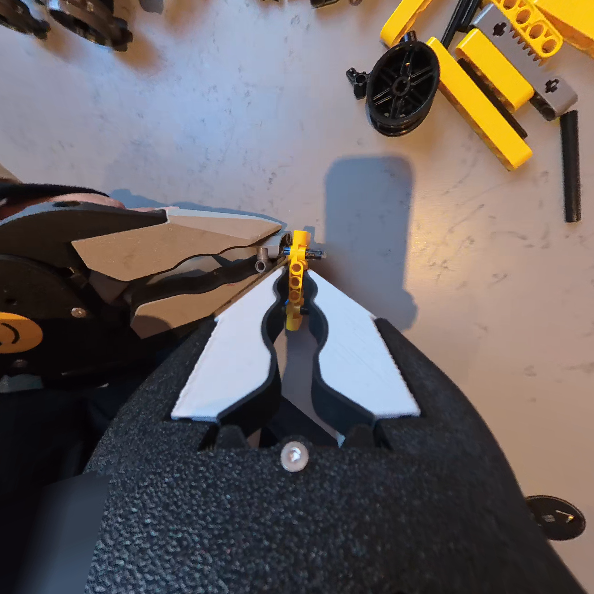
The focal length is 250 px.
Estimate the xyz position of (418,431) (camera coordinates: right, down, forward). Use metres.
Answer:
(0.029, 0.033, 0.060)

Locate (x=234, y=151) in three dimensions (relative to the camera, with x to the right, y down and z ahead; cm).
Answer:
(-4.2, -9.7, 16.6)

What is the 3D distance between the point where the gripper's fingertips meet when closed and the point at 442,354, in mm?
104

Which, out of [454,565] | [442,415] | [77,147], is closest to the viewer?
[454,565]

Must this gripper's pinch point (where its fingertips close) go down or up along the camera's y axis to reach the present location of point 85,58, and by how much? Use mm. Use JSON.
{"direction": "up", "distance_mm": 162}

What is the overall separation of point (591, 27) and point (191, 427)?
19.8 centimetres

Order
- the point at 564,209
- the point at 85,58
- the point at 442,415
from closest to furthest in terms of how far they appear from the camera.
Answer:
the point at 442,415 → the point at 564,209 → the point at 85,58

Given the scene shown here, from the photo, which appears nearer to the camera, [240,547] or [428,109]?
[240,547]

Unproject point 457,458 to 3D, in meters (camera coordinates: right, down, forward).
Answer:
(0.036, 0.036, 0.055)

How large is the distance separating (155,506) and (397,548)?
1.65 inches

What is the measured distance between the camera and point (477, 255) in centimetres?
13.5

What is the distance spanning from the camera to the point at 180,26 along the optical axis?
0.156 m

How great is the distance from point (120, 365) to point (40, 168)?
26.1cm

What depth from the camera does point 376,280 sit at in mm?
157

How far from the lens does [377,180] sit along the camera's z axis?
0.466ft

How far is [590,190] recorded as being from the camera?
11.4 centimetres

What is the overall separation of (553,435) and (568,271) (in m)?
0.097

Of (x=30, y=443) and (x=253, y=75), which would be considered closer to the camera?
(x=253, y=75)

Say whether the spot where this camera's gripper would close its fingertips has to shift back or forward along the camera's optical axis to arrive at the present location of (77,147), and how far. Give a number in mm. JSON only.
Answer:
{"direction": "forward", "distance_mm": 56}

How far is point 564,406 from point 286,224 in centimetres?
19.4

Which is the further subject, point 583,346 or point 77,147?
point 77,147

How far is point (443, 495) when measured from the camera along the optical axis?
4.6cm

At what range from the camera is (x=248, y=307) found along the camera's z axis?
0.103m

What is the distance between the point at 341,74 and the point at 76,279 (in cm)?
17.1

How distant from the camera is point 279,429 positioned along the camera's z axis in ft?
0.683

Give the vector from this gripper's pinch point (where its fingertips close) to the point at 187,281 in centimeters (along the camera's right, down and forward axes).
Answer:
(-6.8, 0.5, 0.4)

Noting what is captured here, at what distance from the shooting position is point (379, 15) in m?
0.123
